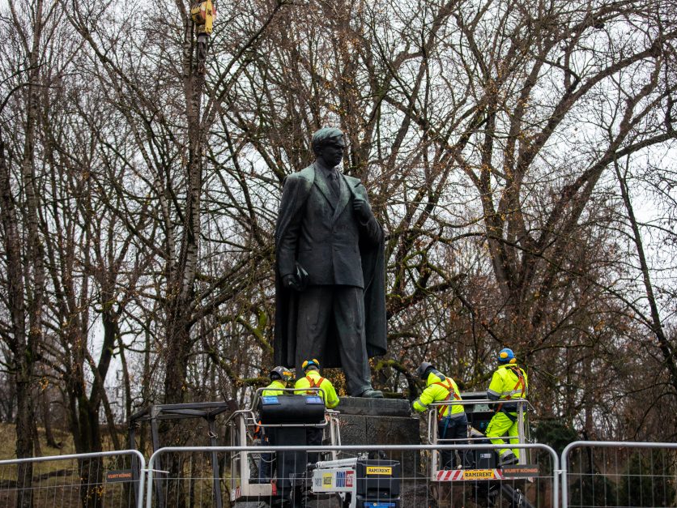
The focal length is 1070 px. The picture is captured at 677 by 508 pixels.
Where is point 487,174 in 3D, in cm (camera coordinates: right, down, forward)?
(279, -148, 2000)

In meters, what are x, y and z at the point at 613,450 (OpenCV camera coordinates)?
(2.18, 1.56, 8.50)

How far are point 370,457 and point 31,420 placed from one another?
447 inches

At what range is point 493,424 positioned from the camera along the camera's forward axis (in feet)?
35.1

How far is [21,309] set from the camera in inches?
681

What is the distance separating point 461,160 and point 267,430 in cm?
1140

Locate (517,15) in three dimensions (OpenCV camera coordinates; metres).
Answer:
(3.64, -4.84, 21.79)

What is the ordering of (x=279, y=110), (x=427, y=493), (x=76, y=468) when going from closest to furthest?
1. (x=427, y=493)
2. (x=76, y=468)
3. (x=279, y=110)

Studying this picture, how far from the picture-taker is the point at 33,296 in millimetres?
19899

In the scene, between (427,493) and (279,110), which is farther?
(279,110)

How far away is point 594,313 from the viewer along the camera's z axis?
1965cm

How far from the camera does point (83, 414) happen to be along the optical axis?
78.5 feet

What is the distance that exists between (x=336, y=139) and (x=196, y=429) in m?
11.7

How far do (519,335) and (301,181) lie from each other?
11.0m

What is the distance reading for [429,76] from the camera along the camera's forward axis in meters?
20.8

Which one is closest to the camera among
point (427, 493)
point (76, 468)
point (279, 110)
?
point (427, 493)

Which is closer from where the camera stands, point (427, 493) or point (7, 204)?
point (427, 493)

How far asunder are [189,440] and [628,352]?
341 inches

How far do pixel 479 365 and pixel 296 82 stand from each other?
6201 mm

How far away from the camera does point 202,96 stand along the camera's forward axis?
18644mm

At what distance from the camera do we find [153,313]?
18.6 m

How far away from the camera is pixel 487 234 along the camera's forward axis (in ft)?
62.5

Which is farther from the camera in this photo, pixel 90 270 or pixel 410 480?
pixel 90 270
